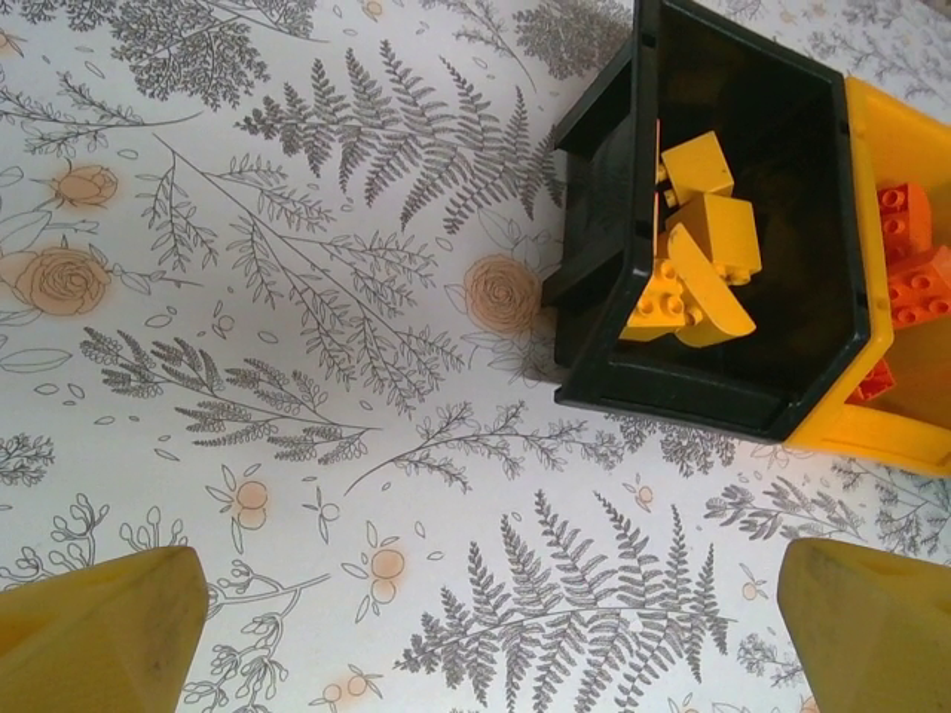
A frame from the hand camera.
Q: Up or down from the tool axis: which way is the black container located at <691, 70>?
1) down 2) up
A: 2) up
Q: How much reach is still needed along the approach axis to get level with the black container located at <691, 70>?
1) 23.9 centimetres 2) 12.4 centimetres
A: 1) 23.9 centimetres
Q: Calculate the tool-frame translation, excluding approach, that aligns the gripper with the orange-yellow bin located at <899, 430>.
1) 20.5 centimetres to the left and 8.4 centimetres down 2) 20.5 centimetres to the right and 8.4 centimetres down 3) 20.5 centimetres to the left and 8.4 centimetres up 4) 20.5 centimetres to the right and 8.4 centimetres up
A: 2) 20.5 centimetres to the right and 8.4 centimetres down
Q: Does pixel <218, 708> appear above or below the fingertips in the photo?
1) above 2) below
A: 2) below
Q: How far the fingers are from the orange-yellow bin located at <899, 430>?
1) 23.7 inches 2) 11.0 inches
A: 2) 11.0 inches
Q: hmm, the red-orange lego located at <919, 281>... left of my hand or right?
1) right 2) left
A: 1) right
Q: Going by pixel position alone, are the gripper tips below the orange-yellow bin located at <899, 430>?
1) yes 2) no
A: 1) yes
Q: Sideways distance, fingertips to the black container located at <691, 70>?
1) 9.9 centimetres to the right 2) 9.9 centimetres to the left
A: 1) 9.9 centimetres to the right
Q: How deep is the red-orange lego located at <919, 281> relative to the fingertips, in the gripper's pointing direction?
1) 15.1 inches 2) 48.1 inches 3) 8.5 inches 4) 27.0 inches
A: 3) 8.5 inches
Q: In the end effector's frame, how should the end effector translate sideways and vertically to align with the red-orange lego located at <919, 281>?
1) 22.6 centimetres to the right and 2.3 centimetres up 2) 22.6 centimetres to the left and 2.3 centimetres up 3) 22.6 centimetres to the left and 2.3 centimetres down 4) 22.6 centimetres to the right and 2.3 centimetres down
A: 4) 22.6 centimetres to the right and 2.3 centimetres down
